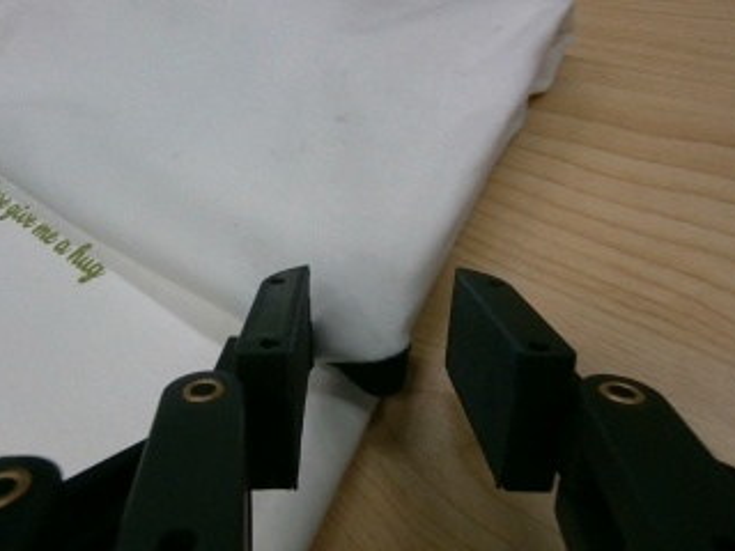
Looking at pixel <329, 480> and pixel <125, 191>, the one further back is pixel <125, 191>.
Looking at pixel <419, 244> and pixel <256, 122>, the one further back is pixel <256, 122>.
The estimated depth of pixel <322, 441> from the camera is 11.4 cm.
